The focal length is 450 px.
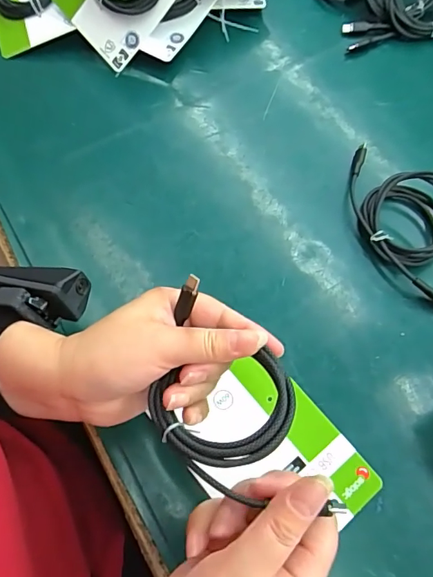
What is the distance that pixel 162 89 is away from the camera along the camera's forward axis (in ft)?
1.521

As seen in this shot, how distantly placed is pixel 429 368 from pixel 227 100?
1.024ft

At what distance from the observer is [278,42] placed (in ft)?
1.611

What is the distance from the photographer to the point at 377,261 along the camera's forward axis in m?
0.382

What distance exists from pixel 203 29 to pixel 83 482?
1.536 ft

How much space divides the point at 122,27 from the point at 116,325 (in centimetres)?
33.9

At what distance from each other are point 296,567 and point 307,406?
5.23 inches

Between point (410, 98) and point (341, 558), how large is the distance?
42.6cm

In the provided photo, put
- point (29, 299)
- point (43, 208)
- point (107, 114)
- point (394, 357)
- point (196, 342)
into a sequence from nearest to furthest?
point (196, 342), point (29, 299), point (394, 357), point (43, 208), point (107, 114)

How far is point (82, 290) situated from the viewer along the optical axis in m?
0.299

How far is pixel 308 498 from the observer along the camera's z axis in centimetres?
20.0

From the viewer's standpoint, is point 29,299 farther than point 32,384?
Yes

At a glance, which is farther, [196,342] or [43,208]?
[43,208]

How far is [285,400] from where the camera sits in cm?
23.5

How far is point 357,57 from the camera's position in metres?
0.486

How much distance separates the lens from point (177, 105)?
1.480ft

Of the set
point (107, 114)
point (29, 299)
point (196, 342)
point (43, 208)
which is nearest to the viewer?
point (196, 342)

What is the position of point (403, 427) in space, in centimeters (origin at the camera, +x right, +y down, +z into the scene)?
(13.8, 10.3, 32.2)

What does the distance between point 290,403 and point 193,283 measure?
8.6 cm

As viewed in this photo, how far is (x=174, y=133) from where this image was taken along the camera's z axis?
43.1 cm

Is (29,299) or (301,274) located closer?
(29,299)

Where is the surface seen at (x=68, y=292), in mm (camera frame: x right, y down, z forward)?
(-95, 3, 288)

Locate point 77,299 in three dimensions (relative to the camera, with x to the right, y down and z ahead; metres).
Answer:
(-0.092, 0.008, 0.297)
